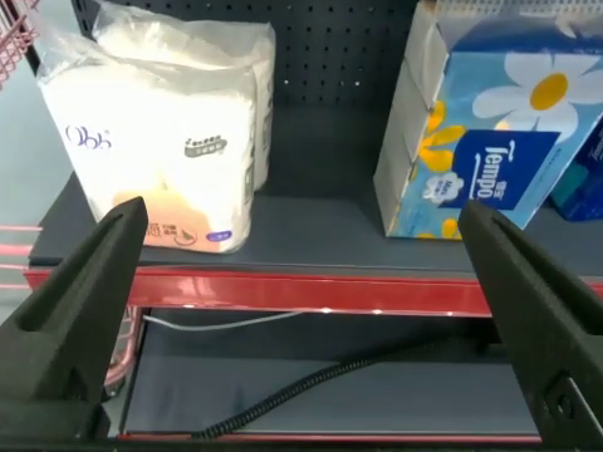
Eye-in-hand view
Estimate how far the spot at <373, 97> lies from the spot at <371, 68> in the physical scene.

4.1 cm

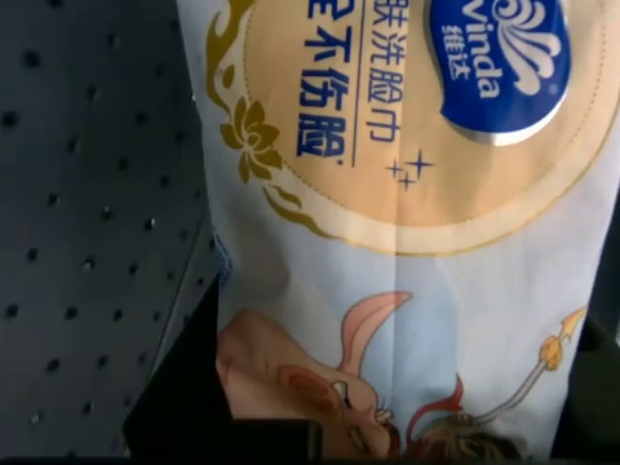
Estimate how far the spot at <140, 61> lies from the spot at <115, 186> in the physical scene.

6.3 cm

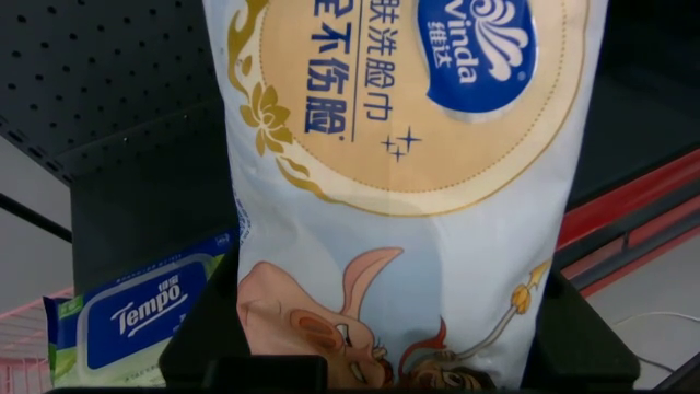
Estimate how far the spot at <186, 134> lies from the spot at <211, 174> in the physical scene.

7.7 cm

